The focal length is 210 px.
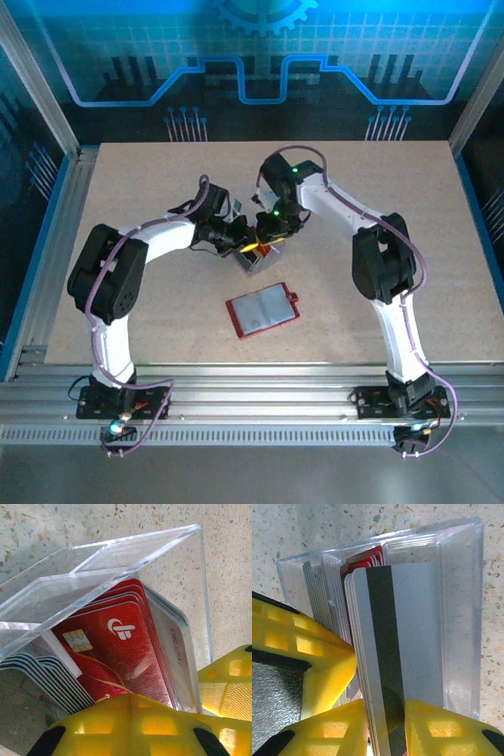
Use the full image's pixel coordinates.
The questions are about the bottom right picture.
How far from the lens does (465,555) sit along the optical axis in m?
0.12

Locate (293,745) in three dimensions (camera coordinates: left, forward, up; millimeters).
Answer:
(23, 57, -32)

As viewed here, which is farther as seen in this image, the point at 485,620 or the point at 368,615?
the point at 485,620

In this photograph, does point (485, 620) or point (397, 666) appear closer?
point (397, 666)

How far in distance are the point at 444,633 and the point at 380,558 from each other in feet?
0.26

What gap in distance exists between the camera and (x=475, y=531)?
0.378 feet

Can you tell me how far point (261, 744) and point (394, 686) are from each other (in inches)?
2.07

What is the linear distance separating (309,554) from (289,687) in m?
0.12

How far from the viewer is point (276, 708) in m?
0.07

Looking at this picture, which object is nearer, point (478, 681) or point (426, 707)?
point (426, 707)

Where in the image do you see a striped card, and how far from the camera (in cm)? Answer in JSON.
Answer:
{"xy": [416, 635], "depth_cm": 9.4}

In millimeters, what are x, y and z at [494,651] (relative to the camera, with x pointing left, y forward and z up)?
(-76, 131, -14)

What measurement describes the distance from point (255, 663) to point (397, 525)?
113 millimetres

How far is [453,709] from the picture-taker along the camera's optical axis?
6.00 inches

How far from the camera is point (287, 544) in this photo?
15.9 centimetres

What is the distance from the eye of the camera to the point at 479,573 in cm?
12.0

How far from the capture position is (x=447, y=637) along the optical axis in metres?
0.14

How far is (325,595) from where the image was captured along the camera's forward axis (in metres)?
0.10

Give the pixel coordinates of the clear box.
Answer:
(461,609)
